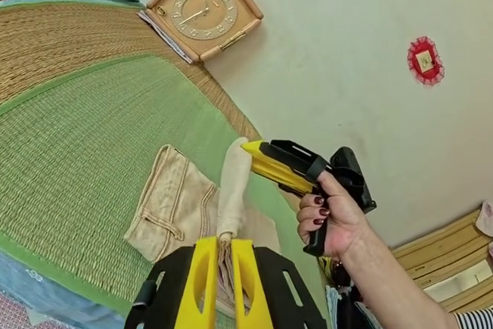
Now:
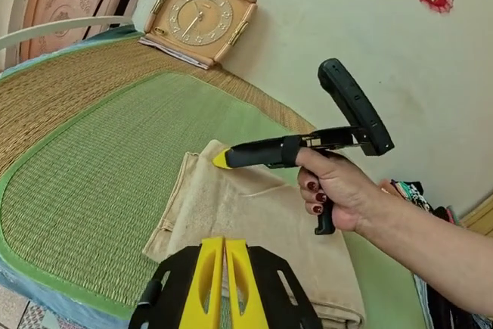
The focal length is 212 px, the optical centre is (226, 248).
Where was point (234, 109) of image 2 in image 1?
[206, 112]
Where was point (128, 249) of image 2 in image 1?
[104, 234]
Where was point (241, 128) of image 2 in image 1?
[209, 133]
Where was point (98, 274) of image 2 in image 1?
[76, 256]
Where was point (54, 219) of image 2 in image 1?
[31, 186]
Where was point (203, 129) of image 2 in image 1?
[178, 126]
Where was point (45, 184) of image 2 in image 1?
[25, 144]
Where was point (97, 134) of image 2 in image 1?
[84, 103]
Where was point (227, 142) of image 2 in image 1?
[197, 145]
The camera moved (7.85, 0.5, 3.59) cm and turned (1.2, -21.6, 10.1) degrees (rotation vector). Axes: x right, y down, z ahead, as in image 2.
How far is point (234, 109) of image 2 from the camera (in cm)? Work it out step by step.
In image 1: (206, 112)
Lens distortion: too large to triangulate
Depth ~ 72.9 cm
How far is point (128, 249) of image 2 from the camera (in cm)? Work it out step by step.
In image 1: (104, 234)
Lens distortion: too large to triangulate
Depth ~ 28.7 cm
